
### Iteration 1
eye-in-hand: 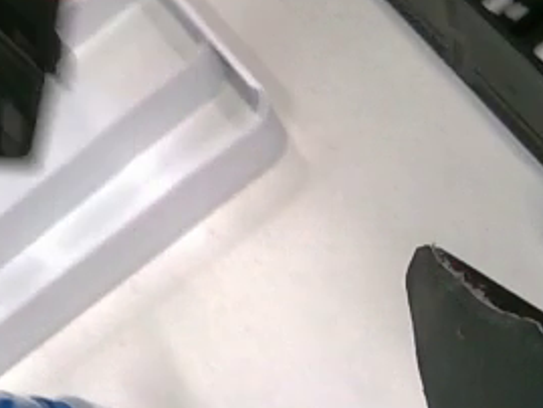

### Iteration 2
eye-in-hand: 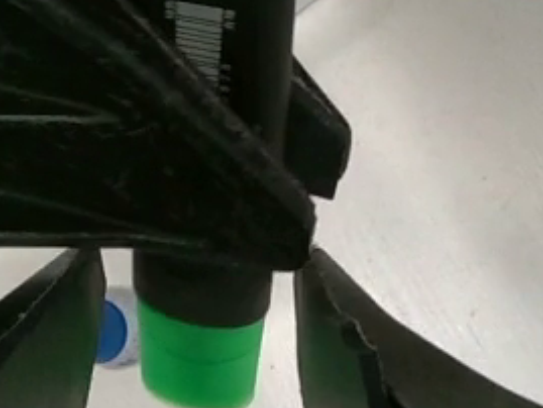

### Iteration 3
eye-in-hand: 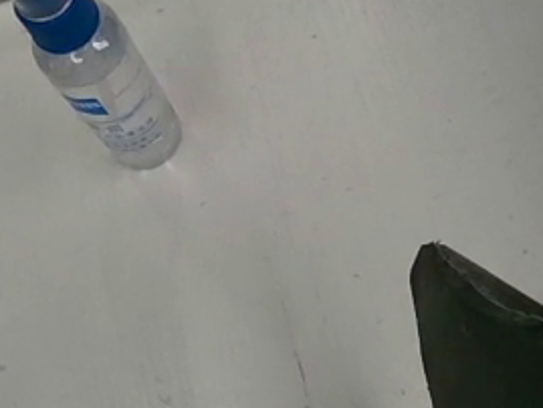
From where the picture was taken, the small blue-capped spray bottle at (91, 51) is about 24.8 cm away.
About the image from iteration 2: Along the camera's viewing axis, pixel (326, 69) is 36.0 cm out.
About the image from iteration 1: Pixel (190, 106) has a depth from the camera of 47.2 cm.
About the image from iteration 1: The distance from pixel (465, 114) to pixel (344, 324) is 13.1 cm.
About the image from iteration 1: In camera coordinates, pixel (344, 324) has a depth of 40.4 cm.
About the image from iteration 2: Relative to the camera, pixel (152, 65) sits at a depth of 10.7 cm.
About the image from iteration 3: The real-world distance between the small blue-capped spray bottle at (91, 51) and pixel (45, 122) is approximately 10.5 cm.
